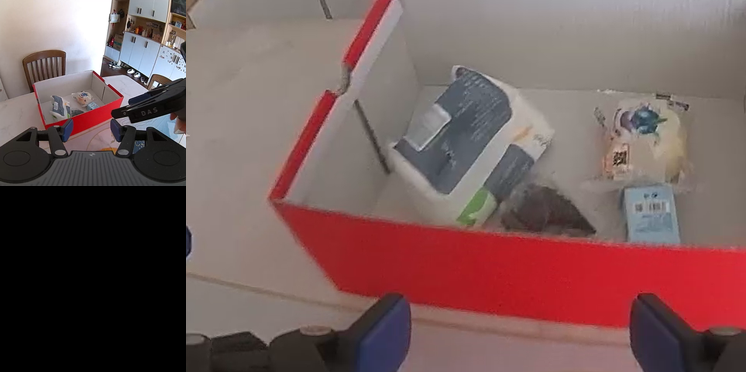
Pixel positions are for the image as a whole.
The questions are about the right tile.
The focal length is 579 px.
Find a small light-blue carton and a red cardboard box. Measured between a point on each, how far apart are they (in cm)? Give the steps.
Small light-blue carton: pixel (650, 216), depth ≈ 34.7 cm
Red cardboard box: pixel (557, 268), depth ≈ 27.7 cm
Difference in the image plane ≈ 6.4 cm
Depth difference = 34.7 − 27.7 = 7.0 cm
Straight-line distance = √(difference in the image plane² + depth difference²) = √(6.4² + 7.0²) = 9.5 cm
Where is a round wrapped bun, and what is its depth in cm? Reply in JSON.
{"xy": [641, 140], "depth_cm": 36.4}
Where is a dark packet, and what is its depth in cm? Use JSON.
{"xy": [544, 212], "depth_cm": 37.5}
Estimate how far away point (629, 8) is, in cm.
39.3
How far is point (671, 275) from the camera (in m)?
0.265
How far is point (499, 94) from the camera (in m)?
0.401
